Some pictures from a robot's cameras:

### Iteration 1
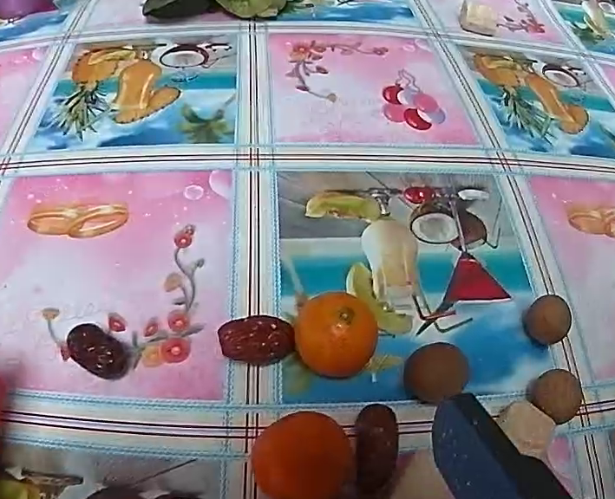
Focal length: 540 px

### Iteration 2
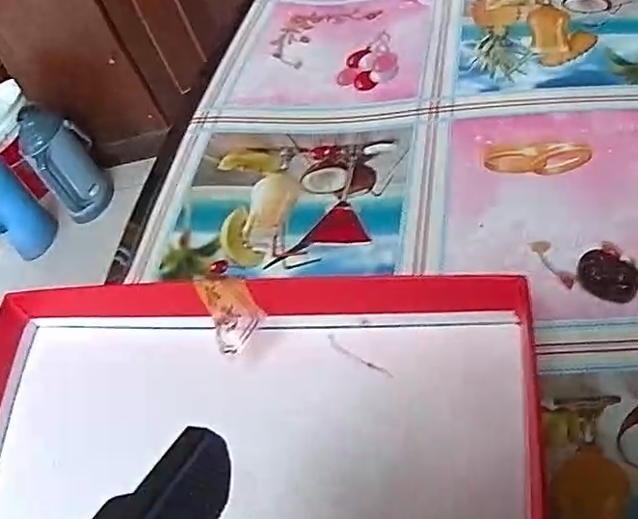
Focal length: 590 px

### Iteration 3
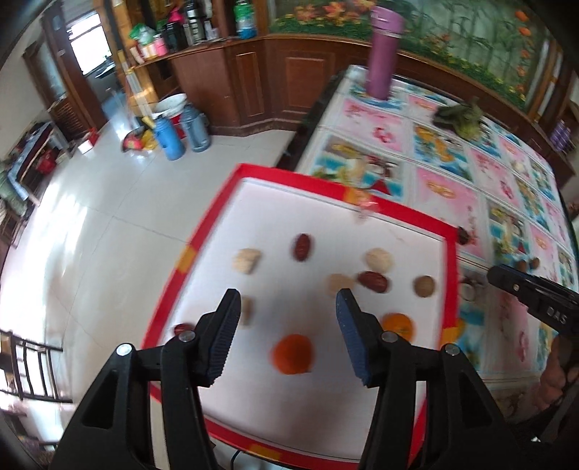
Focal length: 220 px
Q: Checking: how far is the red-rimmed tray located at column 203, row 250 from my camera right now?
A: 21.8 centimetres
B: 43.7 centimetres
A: A: 21.8 centimetres
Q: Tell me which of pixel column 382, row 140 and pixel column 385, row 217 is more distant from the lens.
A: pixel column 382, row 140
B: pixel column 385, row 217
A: A: pixel column 382, row 140
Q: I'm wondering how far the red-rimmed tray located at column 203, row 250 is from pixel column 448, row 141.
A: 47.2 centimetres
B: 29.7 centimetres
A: A: 47.2 centimetres
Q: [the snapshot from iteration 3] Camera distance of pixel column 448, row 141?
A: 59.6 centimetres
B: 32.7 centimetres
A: B: 32.7 centimetres
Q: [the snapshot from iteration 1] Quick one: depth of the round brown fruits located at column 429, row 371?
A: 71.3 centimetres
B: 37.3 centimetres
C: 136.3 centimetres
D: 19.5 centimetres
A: D: 19.5 centimetres
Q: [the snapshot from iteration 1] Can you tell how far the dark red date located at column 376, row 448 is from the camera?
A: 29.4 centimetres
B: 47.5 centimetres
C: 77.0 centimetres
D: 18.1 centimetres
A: D: 18.1 centimetres
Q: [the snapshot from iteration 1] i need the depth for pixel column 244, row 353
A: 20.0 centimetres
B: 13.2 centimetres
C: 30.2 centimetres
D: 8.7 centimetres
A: A: 20.0 centimetres
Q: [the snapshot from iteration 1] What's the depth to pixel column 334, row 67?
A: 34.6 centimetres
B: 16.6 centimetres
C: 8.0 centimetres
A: A: 34.6 centimetres
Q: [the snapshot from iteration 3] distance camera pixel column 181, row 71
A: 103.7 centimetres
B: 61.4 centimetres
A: A: 103.7 centimetres
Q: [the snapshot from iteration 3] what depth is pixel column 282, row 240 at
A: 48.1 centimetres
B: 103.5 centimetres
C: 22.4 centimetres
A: C: 22.4 centimetres
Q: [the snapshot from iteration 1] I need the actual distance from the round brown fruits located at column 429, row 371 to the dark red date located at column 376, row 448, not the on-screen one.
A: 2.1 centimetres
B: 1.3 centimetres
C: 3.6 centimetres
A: C: 3.6 centimetres
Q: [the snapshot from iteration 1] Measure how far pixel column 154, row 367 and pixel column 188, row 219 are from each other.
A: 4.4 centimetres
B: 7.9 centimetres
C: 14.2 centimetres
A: B: 7.9 centimetres
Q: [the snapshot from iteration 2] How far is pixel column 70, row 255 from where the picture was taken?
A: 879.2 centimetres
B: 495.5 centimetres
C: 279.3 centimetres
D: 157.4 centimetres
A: D: 157.4 centimetres
